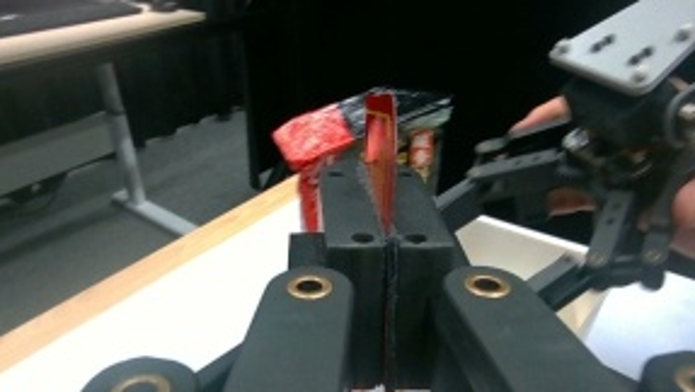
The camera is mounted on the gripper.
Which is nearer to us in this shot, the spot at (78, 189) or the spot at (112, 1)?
spot at (112, 1)

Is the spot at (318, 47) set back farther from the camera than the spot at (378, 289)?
yes

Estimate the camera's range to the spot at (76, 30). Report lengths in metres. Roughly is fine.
1.3

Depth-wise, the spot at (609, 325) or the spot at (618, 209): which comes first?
spot at (618, 209)

